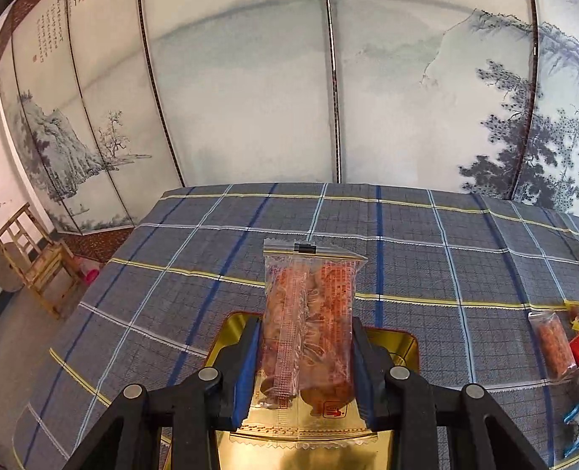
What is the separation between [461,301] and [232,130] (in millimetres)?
643

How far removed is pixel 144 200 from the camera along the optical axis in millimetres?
957

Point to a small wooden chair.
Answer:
(36,262)

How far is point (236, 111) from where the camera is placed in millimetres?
612

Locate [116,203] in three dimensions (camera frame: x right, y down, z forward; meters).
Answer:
(-0.838, -0.169, 1.050)

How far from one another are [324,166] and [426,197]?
0.29m

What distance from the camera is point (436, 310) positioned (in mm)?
256

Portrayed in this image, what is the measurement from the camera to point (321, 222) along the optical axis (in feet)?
1.36

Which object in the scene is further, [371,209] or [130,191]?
[130,191]

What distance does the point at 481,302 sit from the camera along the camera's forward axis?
0.25 meters

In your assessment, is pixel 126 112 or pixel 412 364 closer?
pixel 412 364

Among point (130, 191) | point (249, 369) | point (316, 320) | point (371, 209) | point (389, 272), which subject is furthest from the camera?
point (130, 191)

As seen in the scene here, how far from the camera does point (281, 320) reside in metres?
0.11

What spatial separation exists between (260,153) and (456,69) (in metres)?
0.54

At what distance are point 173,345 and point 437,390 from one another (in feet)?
0.94

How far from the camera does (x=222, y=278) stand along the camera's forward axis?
345 mm

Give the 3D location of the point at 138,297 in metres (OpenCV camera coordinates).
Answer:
(-0.227, 0.088, 0.333)

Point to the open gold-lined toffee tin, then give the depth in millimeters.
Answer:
(306, 468), 151 millimeters

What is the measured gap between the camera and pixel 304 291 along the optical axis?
0.403ft
